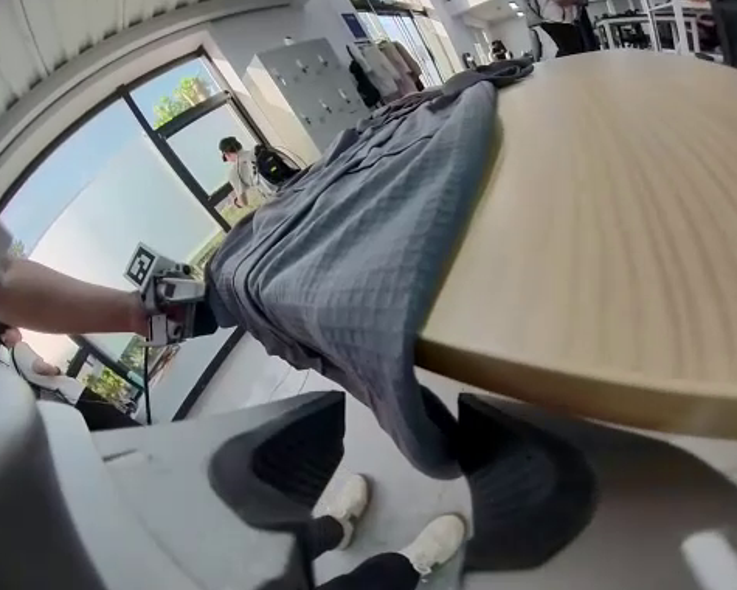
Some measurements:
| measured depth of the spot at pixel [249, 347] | 192 centimeters |
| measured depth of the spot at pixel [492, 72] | 26 centimeters |
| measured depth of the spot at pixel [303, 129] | 182 centimeters |
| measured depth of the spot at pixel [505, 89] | 21 centimeters |
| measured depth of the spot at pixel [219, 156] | 199 centimeters |
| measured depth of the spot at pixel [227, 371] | 186 centimeters |
